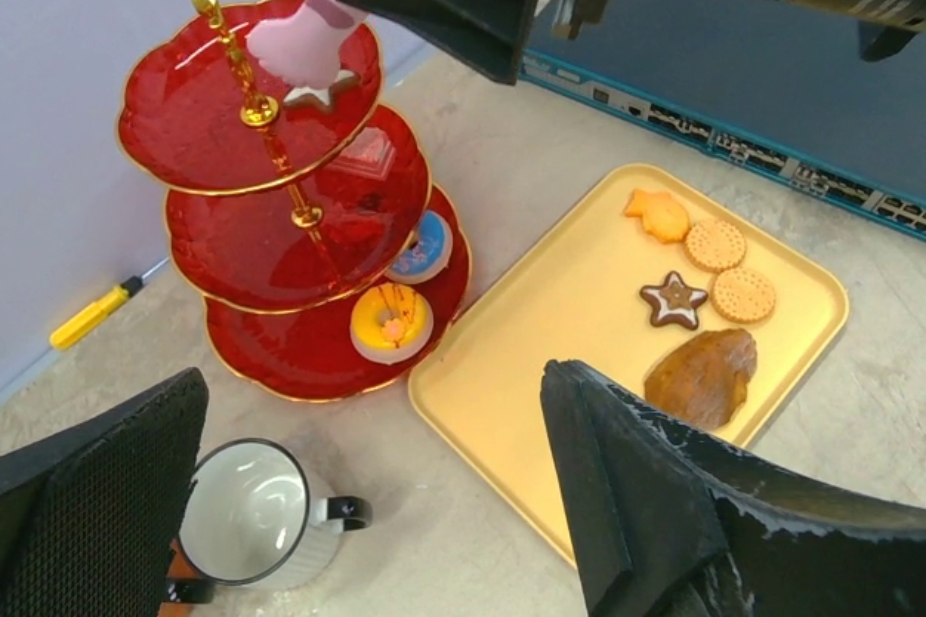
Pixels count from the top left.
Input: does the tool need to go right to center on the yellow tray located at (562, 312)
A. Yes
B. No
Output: A
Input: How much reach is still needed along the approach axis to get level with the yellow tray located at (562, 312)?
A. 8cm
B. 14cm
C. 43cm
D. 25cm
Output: D
